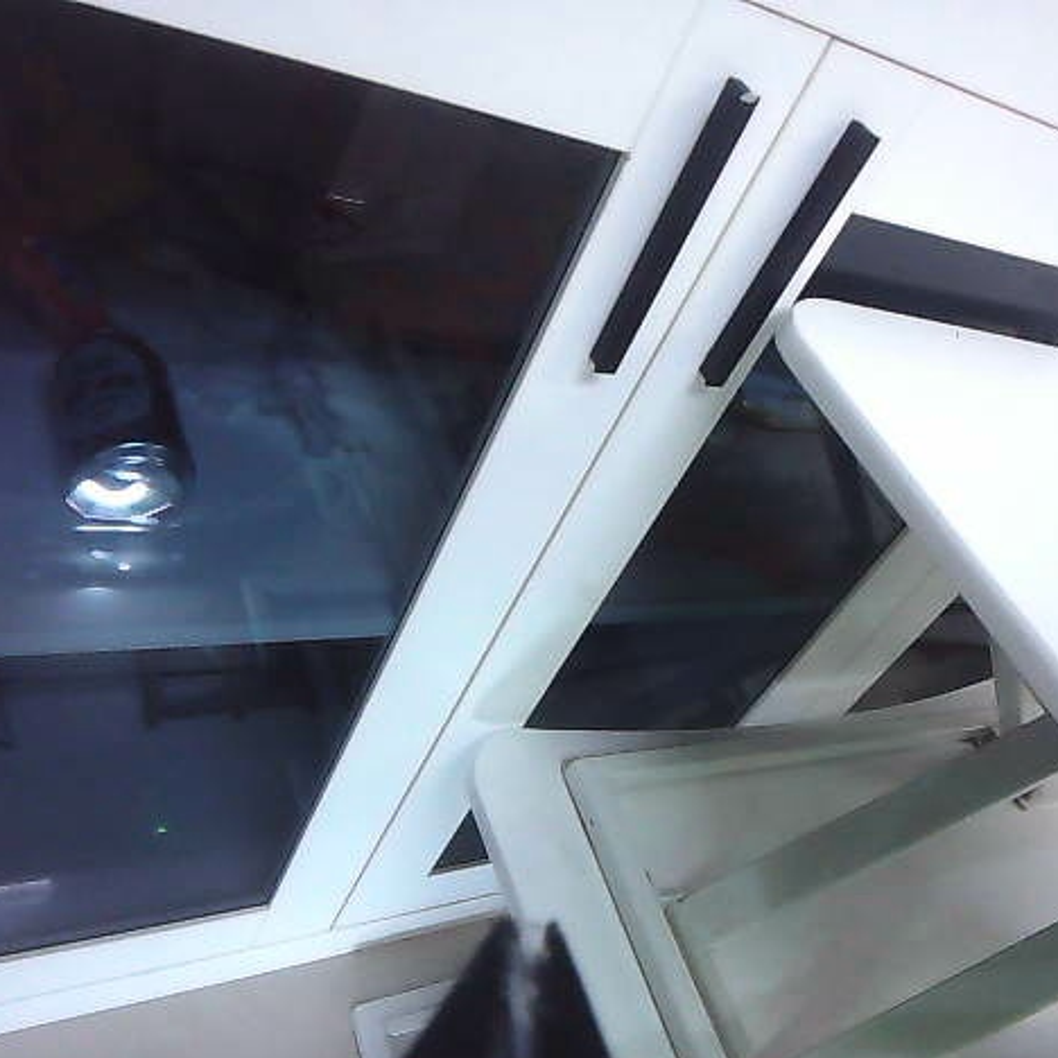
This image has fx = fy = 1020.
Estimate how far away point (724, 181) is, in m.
0.473
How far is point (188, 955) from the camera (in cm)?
88.0
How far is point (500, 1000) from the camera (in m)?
0.085
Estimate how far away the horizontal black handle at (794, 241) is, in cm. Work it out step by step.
Real span ~ 14.7 cm
Edge pixels: (706, 381), (866, 129)
Span in the image = sqrt((866 - 706)**2 + (381 - 129)**2) = 299 px
Distance from the camera = focal length * real span / span in the image = 1020 * 14.7 / 299 = 50.1 cm
